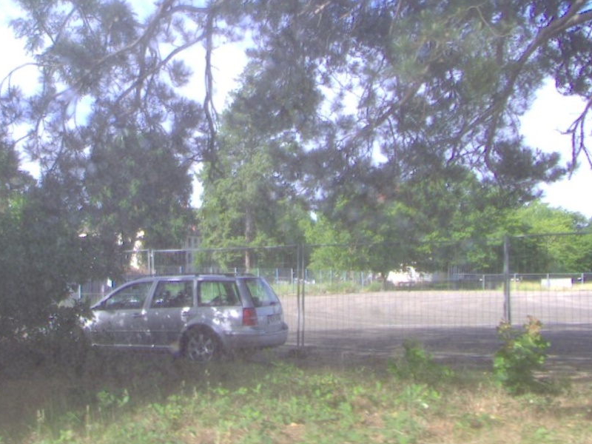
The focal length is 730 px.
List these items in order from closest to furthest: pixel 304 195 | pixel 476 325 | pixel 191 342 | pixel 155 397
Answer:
pixel 155 397 → pixel 191 342 → pixel 304 195 → pixel 476 325

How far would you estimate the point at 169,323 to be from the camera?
1142 cm

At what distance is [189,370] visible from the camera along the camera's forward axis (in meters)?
9.97

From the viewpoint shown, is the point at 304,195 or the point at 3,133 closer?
the point at 3,133

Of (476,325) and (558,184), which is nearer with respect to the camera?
(558,184)

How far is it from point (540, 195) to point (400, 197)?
224 centimetres

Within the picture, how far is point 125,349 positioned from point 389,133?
19.3 feet

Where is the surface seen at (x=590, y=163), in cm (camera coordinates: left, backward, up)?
(-391, -1096, 73)

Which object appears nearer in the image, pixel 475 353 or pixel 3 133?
pixel 3 133

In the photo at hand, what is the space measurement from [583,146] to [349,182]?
3.36 metres

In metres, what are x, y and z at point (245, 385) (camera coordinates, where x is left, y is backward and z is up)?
(0.55, -7.73, -1.67)

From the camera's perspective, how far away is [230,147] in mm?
9092

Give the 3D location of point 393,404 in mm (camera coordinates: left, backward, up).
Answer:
(-866, -6853, -1611)

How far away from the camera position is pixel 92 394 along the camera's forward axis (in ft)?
24.1

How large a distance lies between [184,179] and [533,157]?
5341mm

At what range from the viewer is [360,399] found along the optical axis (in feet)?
23.1

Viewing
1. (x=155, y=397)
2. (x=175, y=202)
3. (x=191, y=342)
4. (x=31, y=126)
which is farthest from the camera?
(x=191, y=342)

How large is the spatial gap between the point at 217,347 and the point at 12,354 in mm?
3362

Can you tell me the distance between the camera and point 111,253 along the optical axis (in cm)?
921

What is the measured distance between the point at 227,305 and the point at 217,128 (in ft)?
10.1

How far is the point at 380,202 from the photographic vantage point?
13.5 meters

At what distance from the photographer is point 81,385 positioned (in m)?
8.20

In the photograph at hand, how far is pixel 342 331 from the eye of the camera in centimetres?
1937
